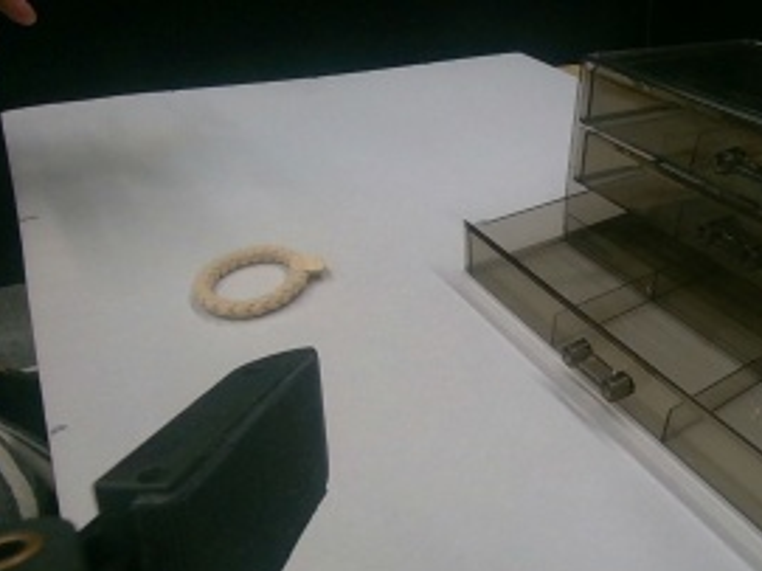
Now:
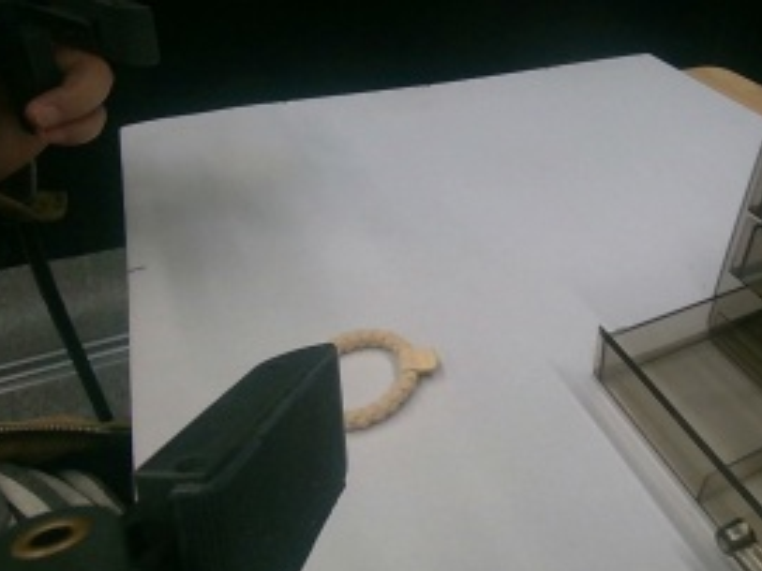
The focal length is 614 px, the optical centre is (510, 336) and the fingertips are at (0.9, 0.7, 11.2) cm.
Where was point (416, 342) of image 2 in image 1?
[305, 252]
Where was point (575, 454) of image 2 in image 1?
[448, 322]
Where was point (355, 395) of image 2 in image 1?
[249, 290]
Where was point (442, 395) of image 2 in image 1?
[330, 291]
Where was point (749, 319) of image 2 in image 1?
[602, 225]
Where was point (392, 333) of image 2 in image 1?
[282, 247]
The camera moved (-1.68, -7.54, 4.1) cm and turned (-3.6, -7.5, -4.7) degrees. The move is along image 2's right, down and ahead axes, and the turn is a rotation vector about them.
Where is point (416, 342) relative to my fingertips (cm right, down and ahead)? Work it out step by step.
Match in image 1: (305, 252)
Lens distortion: small
Corrected for the turn = (305, 252) rotated by (3.6, 7.5, 4.7) degrees = (398, 203)
Disparity in y = 203 − 342 = -139 px
Pixels from centre = 203 − 336 = -133 px
Depth = (focal length × move down − pixels from centre × move ahead) / disparity = (614 × (-7.54) − (-133) × 4.1) / (-139) = (-4629.56 − (-545.3)) / (-139) = -4084.26 / (-139) = 29.4 cm
Right of the camera = (x − centre x) × depth / focal length = (416 − 510) × 29.4 / 614 = -4.5 cm
Down from the camera = (y − centre y) × depth / focal length = (342 − 336) × 29.4 / 614 = 0.3 cm
Offset = (right, down, depth) − fingertips = (-4.5, 0.3, 29.4) − (0.9, 0.7, 11.2) = (-5.4, -0.4, 18.2) cm
Between the fingers? no
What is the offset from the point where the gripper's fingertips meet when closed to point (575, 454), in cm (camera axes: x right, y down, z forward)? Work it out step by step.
Match in image 1: (448, 322)
Lens distortion: small
Corrected for the turn = (448, 322) rotated by (3.6, 7.5, 4.7) degrees = (531, 282)
Disparity in y = 282 − 454 = -172 px
Pixels from centre = 282 − 336 = -54 px
Depth = (focal length × move down − pixels from centre × move ahead) / disparity = (614 × (-7.54) − (-54) × 4.1) / (-172) = (-4629.56 − (-221.4)) / (-172) = -4408.16 / (-172) = 25.6 cm
Right of the camera = (x − centre x) × depth / focal length = (575 − 510) × 25.6 / 614 = 2.7 cm
Down from the camera = (y − centre y) × depth / focal length = (454 − 336) × 25.6 / 614 = 4.9 cm
Offset = (right, down, depth) − fingertips = (2.7, 4.9, 25.6) − (0.9, 0.7, 11.2) = (1.8, 4.2, 14.4) cm
Between the fingers? no
